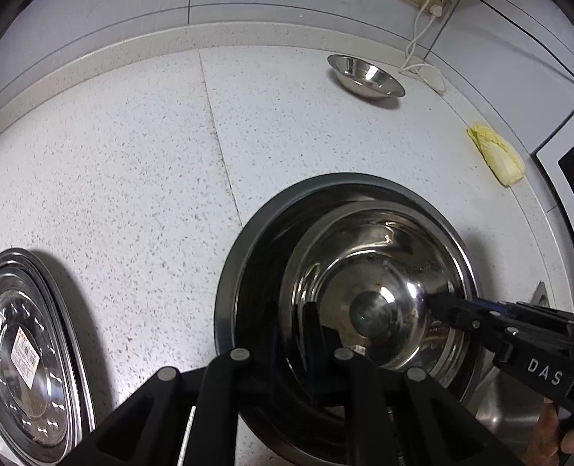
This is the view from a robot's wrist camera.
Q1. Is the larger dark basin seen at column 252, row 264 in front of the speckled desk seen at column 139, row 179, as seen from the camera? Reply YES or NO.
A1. YES.

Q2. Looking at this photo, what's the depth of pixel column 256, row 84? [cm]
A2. Approx. 25.6 cm.

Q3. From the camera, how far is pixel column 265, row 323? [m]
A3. Approx. 0.095 m.

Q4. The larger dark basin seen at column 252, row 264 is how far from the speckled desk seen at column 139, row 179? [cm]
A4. Approx. 13.5 cm.

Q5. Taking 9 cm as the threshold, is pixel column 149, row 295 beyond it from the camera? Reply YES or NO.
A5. YES.

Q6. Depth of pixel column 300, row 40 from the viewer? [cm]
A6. Approx. 34.4 cm.

